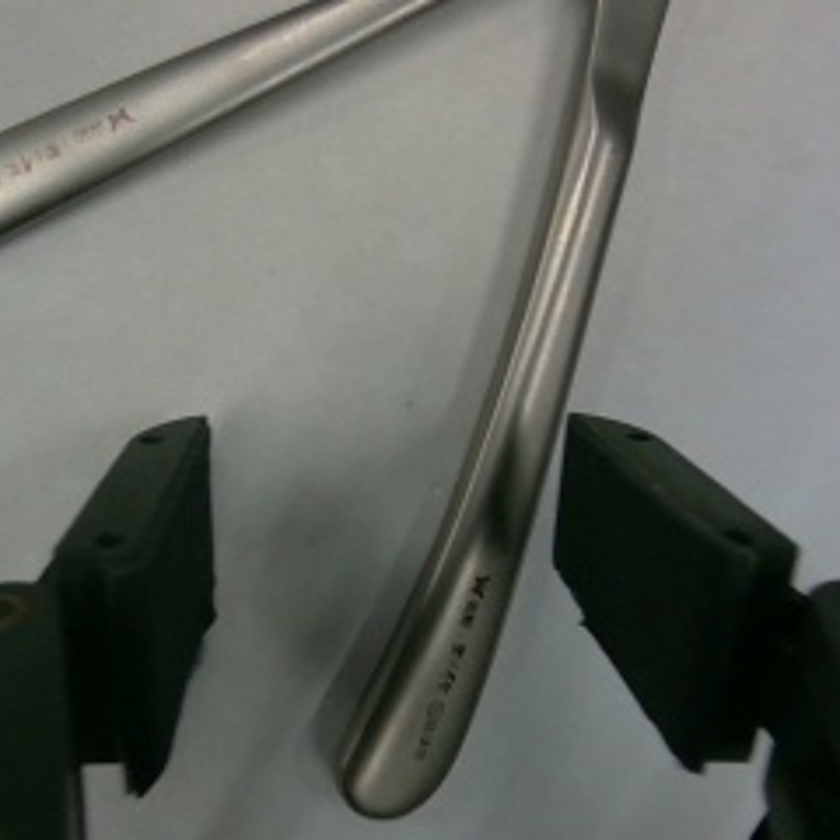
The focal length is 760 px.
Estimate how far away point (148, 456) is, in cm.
8.6
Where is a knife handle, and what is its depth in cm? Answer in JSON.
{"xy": [530, 435], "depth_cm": 11.6}
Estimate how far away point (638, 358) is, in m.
0.121
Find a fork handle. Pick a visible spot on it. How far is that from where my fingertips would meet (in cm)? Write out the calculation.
Where the fingertips would meet: pixel (390, 471), depth ~ 11.4 cm
Fork handle: pixel (113, 131), depth ~ 11.0 cm
Ahead = object depth - fingertip depth = 11.0 - 11.4 = -0.4 cm
Right of the fingertips ~ -4.0 cm
Down from the fingertips ~ -4.9 cm
Straight-line distance = sqrt(ahead**2 + right**2 + down**2) = sqrt((-0.4)**2 + (-4.0)**2 + (-4.9)**2) = 6.3 cm
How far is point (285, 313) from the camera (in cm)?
11.5
